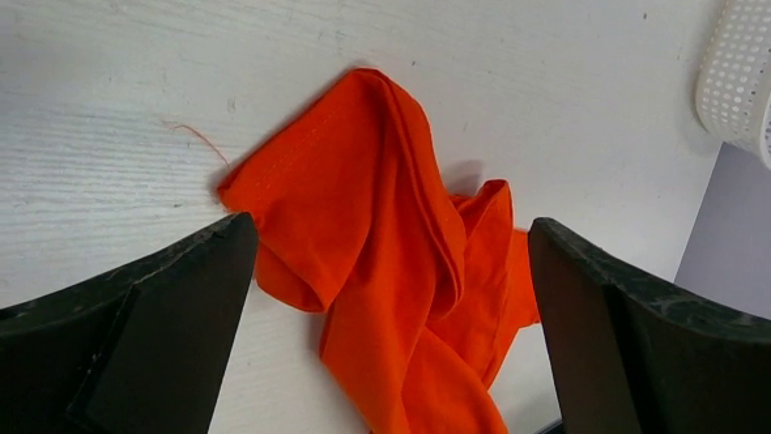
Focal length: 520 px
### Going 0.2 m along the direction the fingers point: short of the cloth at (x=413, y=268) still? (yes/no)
No

